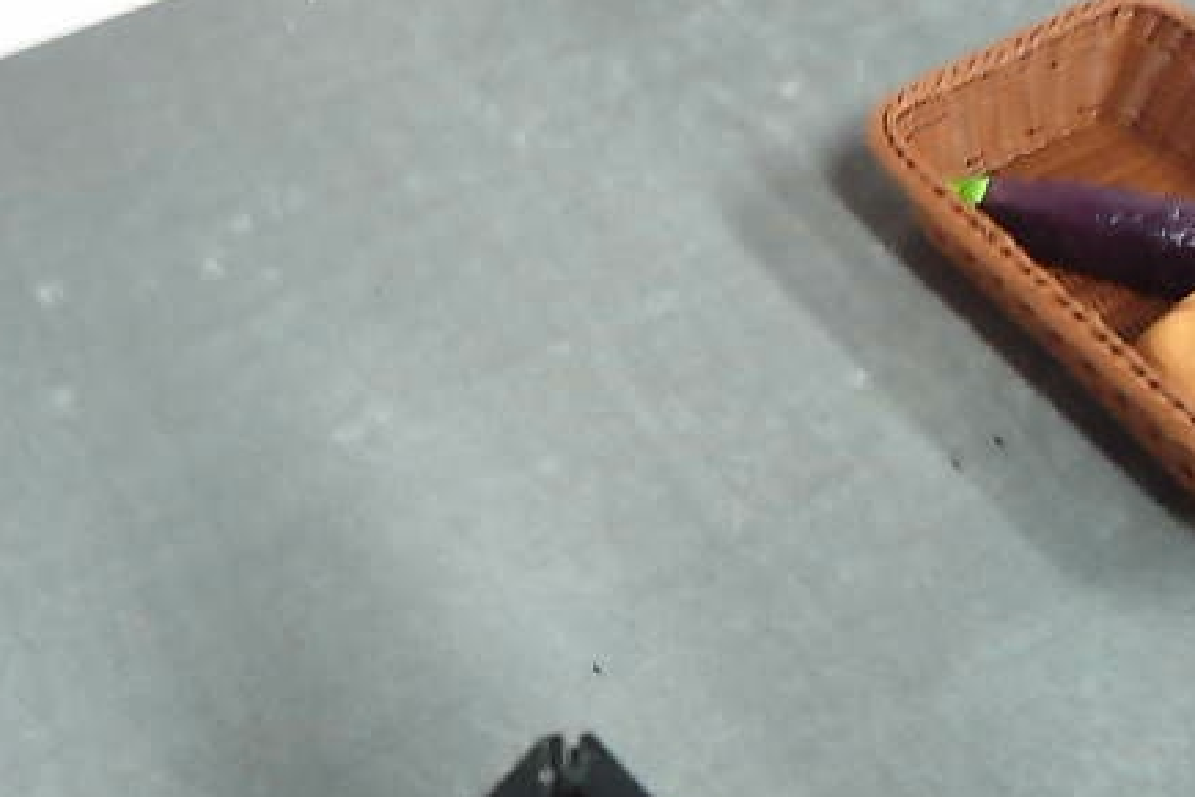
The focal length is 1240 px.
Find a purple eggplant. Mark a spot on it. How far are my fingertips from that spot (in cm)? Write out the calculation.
Where the fingertips would meet: at (566, 776), depth ≈ 13.3 cm
Purple eggplant: at (1155, 245), depth ≈ 57.7 cm
Forward = object depth − fingertip depth = 57.7 − 13.3 = 44.4 cm
Right of the fingertips ≈ 27.0 cm
Down from the fingertips ≈ -15.5 cm
Distance = √(forward² + right² + down²) = √(44.4² + 27.0² + (-15.5)²) = 54.2 cm
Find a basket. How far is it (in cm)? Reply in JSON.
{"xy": [1130, 94], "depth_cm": 66.1}
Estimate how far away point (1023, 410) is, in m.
0.58
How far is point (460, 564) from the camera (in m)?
0.54
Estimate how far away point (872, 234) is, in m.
0.64
